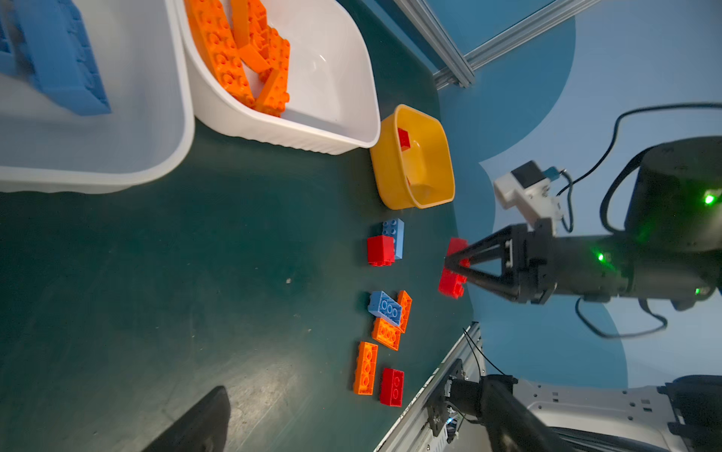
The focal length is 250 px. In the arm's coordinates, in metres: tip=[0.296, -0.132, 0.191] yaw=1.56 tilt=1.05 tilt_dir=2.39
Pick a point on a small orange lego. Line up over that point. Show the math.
Small orange lego: pixel (367, 349)
Spot straight below the gripper: (192, 340)
Offset right in the image ≈ 0.225 m
Offset up in the image ≈ -0.035 m
Image right, in the arm's axes = (cos(yaw), sin(yaw)) = (cos(1.56), sin(1.56)) = (0.011, 1.000)
Image up, in the arm's axes = (-sin(yaw), cos(yaw)) = (-1.000, 0.011)
Move = offset right × image right + offset up × image up = 0.225 × (0.011, 1.000) + (-0.035) × (-1.000, 0.011) = (0.037, 0.225) m
Target = tip + move = (0.296, -0.132) + (0.037, 0.225) = (0.333, 0.093) m
Length of the move = √(0.037² + 0.225²) = 0.228 m
Lined up before moving (within 0.02 m)? 0.228 ≥ 0.02, so no
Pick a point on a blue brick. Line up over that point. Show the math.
Blue brick: pixel (384, 308)
Spot straight below the gripper: (192, 340)
Offset right in the image ≈ 0.254 m
Offset up in the image ≈ 0.018 m
Image right, in the arm's axes = (cos(yaw), sin(yaw)) = (cos(1.56), sin(1.56)) = (0.011, 1.000)
Image up, in the arm's axes = (-sin(yaw), cos(yaw)) = (-1.000, 0.011)
Move = offset right × image right + offset up × image up = 0.254 × (0.011, 1.000) + 0.018 × (-1.000, 0.011) = (-0.015, 0.254) m
Target = tip + move = (0.296, -0.132) + (-0.015, 0.254) = (0.281, 0.122) m
Length of the move = √((-0.015)² + 0.254²) = 0.254 m
Lined up before moving (within 0.02 m)? 0.254 ≥ 0.02, so no
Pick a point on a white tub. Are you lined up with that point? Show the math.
White tub: pixel (329, 121)
Spot straight below the gripper: (192, 340)
Offset right in the image ≈ 0.139 m
Offset up in the image ≈ 0.265 m
Image right, in the arm's axes = (cos(yaw), sin(yaw)) = (cos(1.56), sin(1.56)) = (0.011, 1.000)
Image up, in the arm's axes = (-sin(yaw), cos(yaw)) = (-1.000, 0.011)
Move = offset right × image right + offset up × image up = 0.139 × (0.011, 1.000) + 0.265 × (-1.000, 0.011) = (-0.263, 0.142) m
Target = tip + move = (0.296, -0.132) + (-0.263, 0.142) = (0.033, 0.010) m
Length of the move = √((-0.263)² + 0.142²) = 0.299 m
Lined up (within 0.02 m)? 0.299 ≥ 0.02, so no
